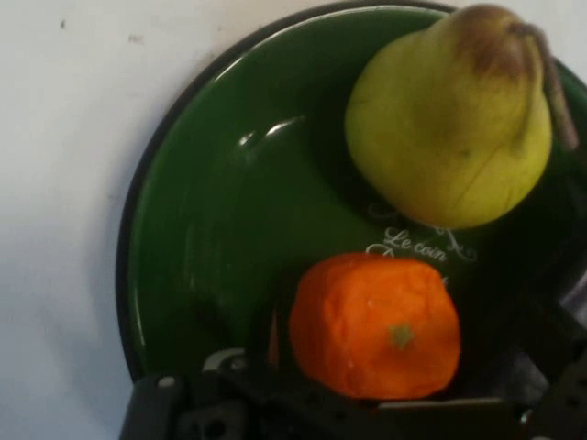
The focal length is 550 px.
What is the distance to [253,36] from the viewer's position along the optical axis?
0.22 meters

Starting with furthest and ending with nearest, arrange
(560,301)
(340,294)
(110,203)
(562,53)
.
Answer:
1. (562,53)
2. (110,203)
3. (560,301)
4. (340,294)

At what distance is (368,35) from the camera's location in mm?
235

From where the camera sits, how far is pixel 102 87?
0.768 feet

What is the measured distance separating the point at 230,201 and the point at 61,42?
9.7 centimetres

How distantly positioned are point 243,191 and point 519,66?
117mm

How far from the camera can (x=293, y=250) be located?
23.7cm

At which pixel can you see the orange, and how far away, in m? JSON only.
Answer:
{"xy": [375, 325], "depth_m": 0.176}

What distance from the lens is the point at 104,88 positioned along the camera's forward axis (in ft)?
0.77

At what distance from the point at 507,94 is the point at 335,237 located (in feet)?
0.32

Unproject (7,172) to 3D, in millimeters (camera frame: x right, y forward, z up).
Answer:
(-114, 223, 19)

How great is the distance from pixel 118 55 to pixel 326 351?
15.3cm

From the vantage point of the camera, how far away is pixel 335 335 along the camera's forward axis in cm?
17.5

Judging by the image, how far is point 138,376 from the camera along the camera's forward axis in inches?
7.64

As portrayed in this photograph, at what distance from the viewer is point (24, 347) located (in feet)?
0.71

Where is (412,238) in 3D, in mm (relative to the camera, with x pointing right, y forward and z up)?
(53, 248, -9)

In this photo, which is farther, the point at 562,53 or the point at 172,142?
the point at 562,53

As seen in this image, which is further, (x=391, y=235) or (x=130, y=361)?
(x=391, y=235)
